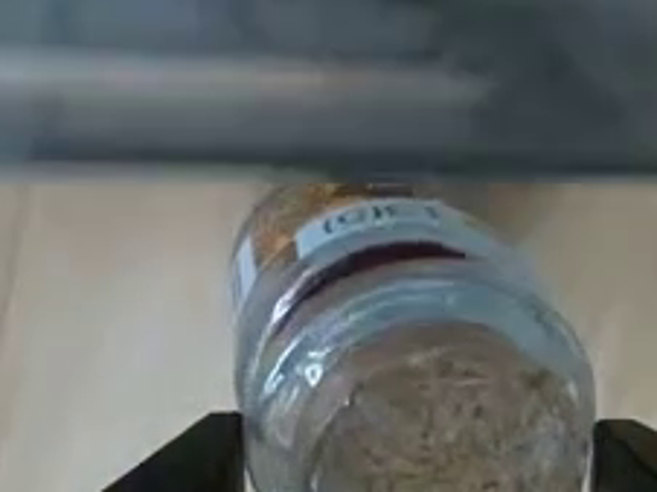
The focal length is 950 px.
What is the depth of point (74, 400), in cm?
15.2
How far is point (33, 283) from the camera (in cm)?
14.4
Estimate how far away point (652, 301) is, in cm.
15.6
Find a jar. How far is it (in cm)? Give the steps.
Position in the image: (414, 377)
Edges: (236, 390), (591, 390)
Apparent span = 591 − 236 = 355 px
Physical span ≈ 3.4 cm
Depth = focal length × physical span ÷ apparent span = 950 × 3.4 ÷ 355 = 9.1 cm
